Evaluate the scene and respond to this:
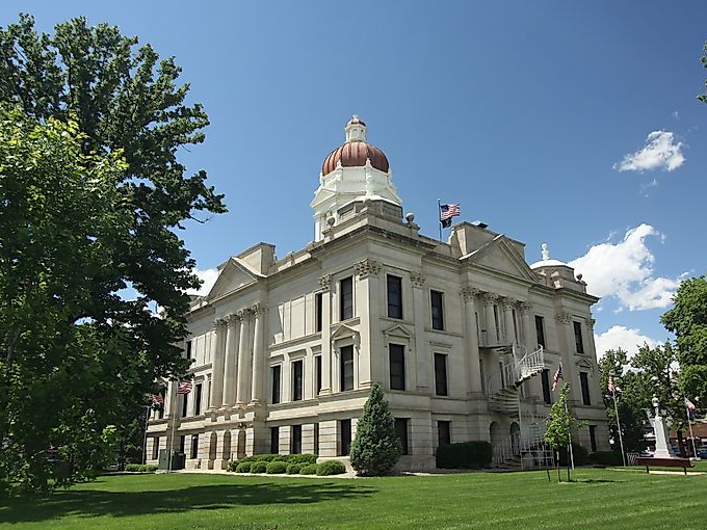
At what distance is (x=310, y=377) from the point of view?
38108mm

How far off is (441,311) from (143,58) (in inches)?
914

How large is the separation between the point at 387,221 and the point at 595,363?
2537 centimetres

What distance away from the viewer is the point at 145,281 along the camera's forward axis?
76.3 feet

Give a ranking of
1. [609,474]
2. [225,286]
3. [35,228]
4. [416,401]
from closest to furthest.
[35,228] < [609,474] < [416,401] < [225,286]

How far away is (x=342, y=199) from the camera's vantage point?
50.9 m

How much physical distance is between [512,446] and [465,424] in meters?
3.93

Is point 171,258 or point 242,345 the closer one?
point 171,258

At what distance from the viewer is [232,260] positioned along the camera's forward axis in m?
48.5

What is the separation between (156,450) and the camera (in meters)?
55.4

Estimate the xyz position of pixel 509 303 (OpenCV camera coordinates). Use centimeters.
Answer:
(1162, 290, 4226)

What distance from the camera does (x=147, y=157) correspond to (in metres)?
24.4

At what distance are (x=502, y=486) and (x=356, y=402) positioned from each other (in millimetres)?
13986

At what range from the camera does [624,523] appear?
1156cm

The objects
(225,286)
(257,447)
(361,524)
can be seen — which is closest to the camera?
(361,524)

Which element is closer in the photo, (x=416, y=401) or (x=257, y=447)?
(x=416, y=401)

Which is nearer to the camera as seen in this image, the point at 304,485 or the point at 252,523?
the point at 252,523

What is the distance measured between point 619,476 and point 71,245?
26379 millimetres

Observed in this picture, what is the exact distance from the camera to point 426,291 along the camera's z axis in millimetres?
37779

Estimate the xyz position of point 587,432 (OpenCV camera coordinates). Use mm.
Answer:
(18852, 13495, 45474)

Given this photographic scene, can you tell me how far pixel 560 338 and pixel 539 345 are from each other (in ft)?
15.2

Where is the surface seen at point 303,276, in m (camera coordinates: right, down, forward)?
(-3.57, 0.86, 40.93)

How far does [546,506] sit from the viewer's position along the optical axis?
14295 millimetres
